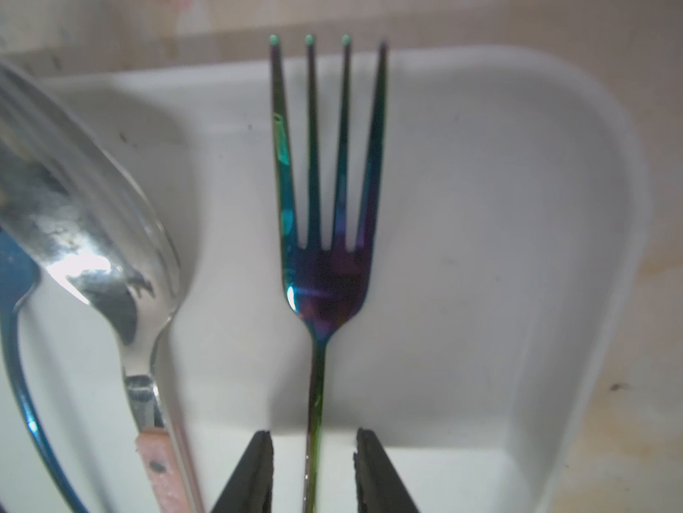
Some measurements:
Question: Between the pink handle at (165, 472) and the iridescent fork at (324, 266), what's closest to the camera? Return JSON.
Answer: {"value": "iridescent fork"}

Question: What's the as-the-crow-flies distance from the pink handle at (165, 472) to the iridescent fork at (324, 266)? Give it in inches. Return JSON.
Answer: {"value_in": 3.7}

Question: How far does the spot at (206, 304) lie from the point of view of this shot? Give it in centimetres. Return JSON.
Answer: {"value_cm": 8.2}

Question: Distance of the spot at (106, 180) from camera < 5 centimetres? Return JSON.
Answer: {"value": false}

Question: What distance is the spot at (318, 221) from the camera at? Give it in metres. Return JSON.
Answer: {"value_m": 0.072}

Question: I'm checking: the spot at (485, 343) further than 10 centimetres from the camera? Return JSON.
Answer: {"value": false}

